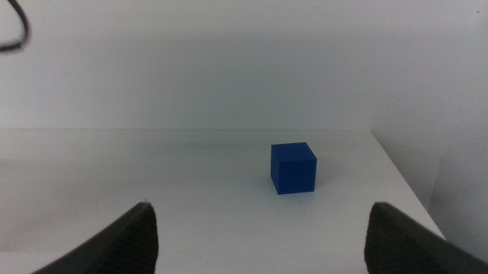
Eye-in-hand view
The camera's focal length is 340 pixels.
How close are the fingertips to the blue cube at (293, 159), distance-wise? 32.6 centimetres, roughly.
